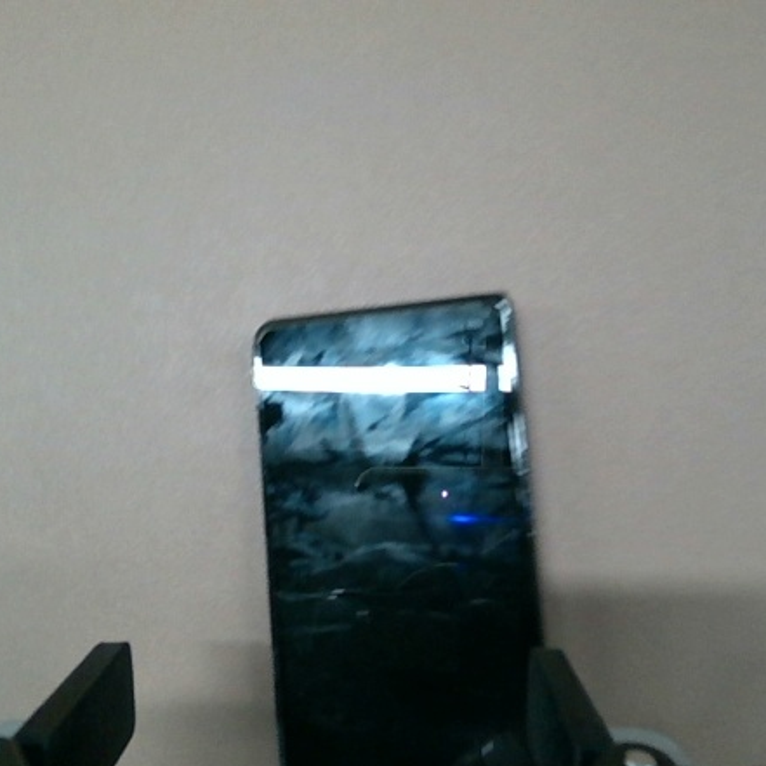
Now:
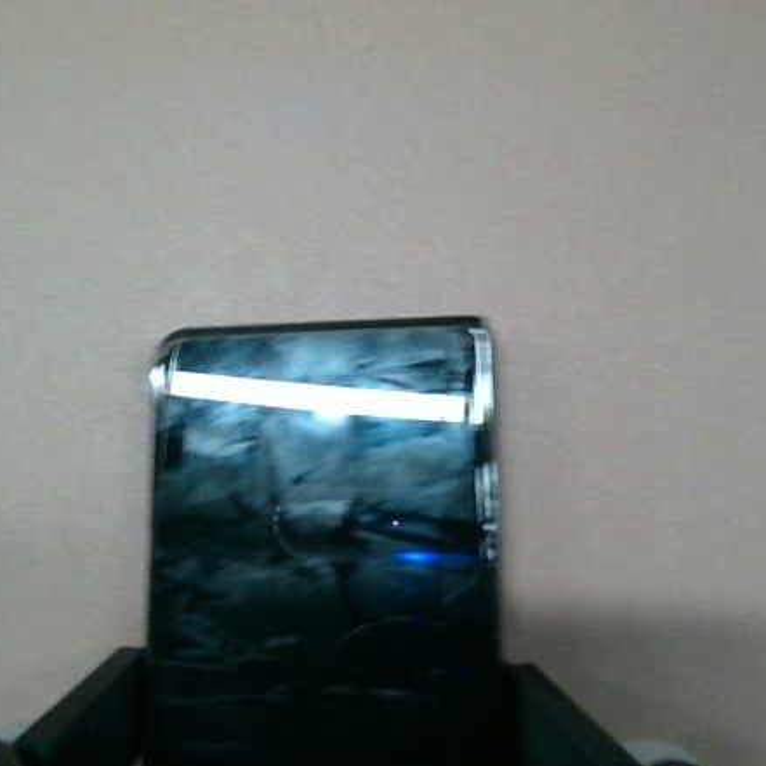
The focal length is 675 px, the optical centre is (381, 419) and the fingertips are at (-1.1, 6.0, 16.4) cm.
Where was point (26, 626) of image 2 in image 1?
[171, 557]
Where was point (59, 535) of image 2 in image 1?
[190, 486]
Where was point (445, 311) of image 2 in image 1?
[475, 291]
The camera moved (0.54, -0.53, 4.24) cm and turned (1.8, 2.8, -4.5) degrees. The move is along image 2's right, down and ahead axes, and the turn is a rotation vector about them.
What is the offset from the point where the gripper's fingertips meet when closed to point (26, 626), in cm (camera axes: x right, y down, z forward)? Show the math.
Same point in image 1: (171, 557)
Lens distortion: small
With the camera's turn undone = (171, 557) rotated by (-1.8, -2.8, 4.5) degrees = (121, 563)
Disparity in x = 121 - 26 = 95 px
Pixels from centre = 121 - 381 = -260 px
Depth = (focal length * move right - pixels from centre * move ahead) / disparity = (675 * 0.54 - (-260) * 4.24) / 95 = (364.5 - (-1102.4)) / 95 = 1466.9 / 95 = 15.4 cm
Right of the camera = (x - centre x) * depth / focal length = (26 - 381) * 15.4 / 675 = -8.1 cm
Down from the camera = (y - centre y) * depth / focal length = (626 - 419) * 15.4 / 675 = 4.7 cm
Offset = (right, down, depth) - fingertips = (-8.1, 4.7, 15.4) - (-1.1, 6.0, 16.4) = (-7.0, -1.3, -1.0) cm
Is that point where the fingertips would close? no
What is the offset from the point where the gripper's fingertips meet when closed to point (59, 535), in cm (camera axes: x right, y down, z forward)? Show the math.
Same point in image 1: (190, 486)
Lens distortion: small
With the camera's turn undone = (190, 486) rotated by (-1.8, -2.8, 4.5) degrees = (148, 492)
Disparity in x = 148 - 59 = 89 px
Pixels from centre = 148 - 381 = -233 px
Depth = (focal length * move right - pixels from centre * move ahead) / disparity = (675 * 0.54 - (-233) * 4.24) / 89 = (364.5 - (-987.92)) / 89 = 1352.42 / 89 = 15.2 cm
Right of the camera = (x - centre x) * depth / focal length = (59 - 381) * 15.2 / 675 = -7.3 cm
Down from the camera = (y - centre y) * depth / focal length = (535 - 419) * 15.2 / 675 = 2.6 cm
Offset = (right, down, depth) - fingertips = (-7.3, 2.6, 15.2) - (-1.1, 6.0, 16.4) = (-6.2, -3.4, -1.2) cm
Is that point where the fingertips would close? no
